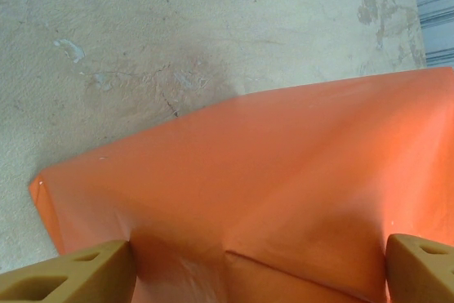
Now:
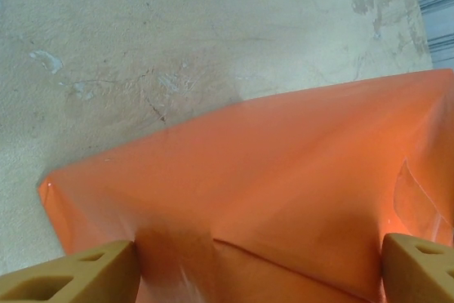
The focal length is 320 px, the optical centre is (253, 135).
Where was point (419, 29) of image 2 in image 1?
[418, 43]
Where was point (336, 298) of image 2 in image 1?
moved
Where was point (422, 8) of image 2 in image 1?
[422, 22]
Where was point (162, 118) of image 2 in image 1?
[176, 114]
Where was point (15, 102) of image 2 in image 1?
[37, 88]
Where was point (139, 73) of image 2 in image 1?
[156, 68]
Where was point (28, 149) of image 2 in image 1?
[47, 136]
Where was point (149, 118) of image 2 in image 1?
[163, 113]
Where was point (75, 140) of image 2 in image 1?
[92, 130]
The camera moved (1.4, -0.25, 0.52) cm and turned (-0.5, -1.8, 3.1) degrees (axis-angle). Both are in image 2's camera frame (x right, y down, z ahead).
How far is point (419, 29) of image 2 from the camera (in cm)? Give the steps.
In image 1: (418, 43)
Lens distortion: small
Corrected for the turn = (418, 43) rotated by (0.5, 1.8, -3.1) degrees = (426, 29)
Shift in x = 426 - 419 = 7 px, too small to triangulate
Depth by eye ≈ 52.2 cm
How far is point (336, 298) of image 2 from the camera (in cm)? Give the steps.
In image 1: it moved, so can't triangulate
Depth by eye ≈ 7.6 cm
